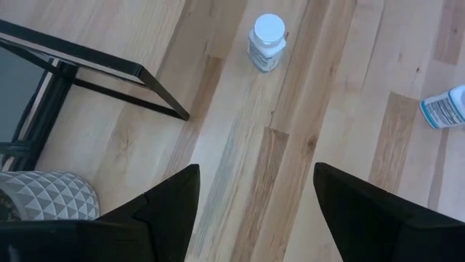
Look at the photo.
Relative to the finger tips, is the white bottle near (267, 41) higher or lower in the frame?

higher

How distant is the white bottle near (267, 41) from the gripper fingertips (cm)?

23.3 cm

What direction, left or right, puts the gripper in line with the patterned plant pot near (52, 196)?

left

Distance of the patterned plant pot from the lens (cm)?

26.9 cm

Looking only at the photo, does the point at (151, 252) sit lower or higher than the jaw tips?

lower

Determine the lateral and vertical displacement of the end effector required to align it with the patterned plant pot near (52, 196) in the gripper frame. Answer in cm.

22.1 cm to the left / 10.4 cm down

